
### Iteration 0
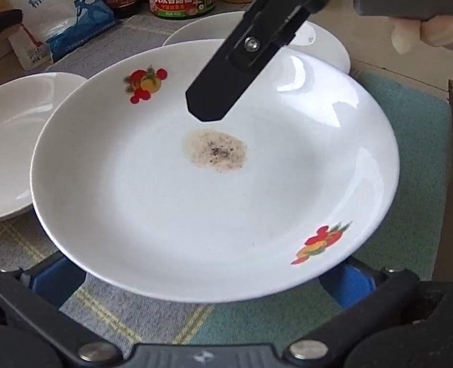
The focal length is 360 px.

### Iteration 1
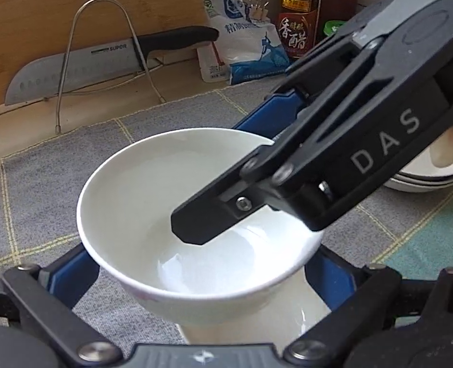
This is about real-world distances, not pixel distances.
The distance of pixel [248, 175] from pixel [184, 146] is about 9.9 centimetres.
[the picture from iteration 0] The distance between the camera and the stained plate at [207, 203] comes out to 16.4 centimetres.
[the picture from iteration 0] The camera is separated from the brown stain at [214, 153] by 18.6 centimetres.
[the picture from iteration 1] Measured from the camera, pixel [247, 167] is 10.7 centimetres away.
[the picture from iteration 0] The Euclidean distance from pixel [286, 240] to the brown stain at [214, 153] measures 6.4 centimetres.
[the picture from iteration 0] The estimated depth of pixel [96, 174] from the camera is 16.8 centimetres.
